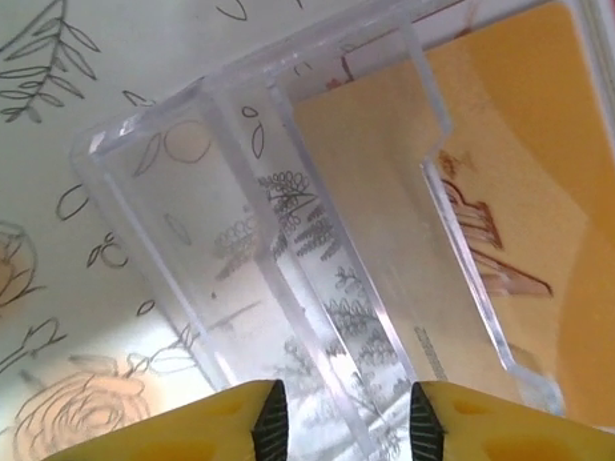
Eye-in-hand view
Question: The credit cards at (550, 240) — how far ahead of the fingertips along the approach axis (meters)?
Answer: 0.013 meters.

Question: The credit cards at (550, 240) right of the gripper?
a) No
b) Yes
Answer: b

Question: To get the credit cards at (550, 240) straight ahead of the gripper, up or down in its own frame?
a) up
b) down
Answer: a

